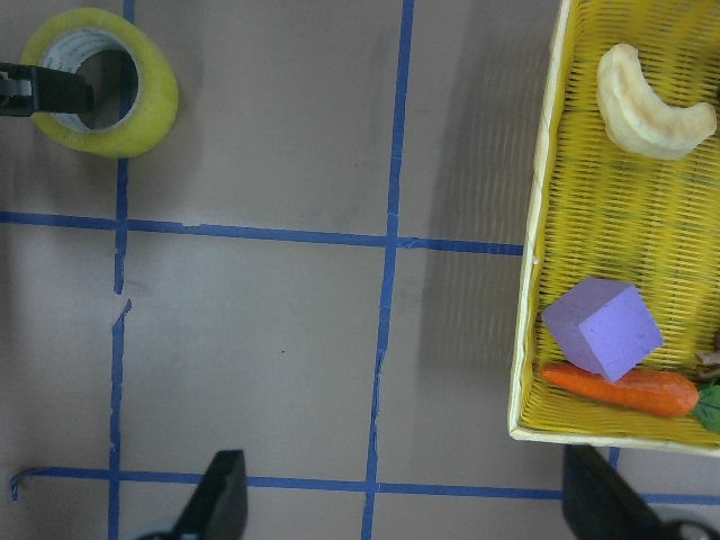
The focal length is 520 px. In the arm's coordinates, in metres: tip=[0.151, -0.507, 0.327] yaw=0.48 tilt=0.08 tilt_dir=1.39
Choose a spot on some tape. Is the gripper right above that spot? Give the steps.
Tape: at (75, 34)
Going straight down, the gripper lands at: (361, 320)
Offset right in the picture ≈ -0.223 m
Offset up in the picture ≈ 0.240 m
Picture right, in the arm's axes = (cos(yaw), sin(yaw)) = (cos(0.48), sin(0.48)) = (0.887, 0.462)
Picture up, in the arm's axes = (-sin(yaw), cos(yaw)) = (-0.462, 0.887)
Move = offset right × picture right + offset up × picture up = -0.223 × (0.887, 0.462) + 0.240 × (-0.462, 0.887) = (-0.309, 0.110) m
New position = tip + move = (0.151, -0.507) + (-0.309, 0.110) = (-0.158, -0.397) m
Distance to move = √((-0.309)² + 0.110²) = 0.328 m
Lined up (within 0.02 m)? 0.328 ≥ 0.02, so no
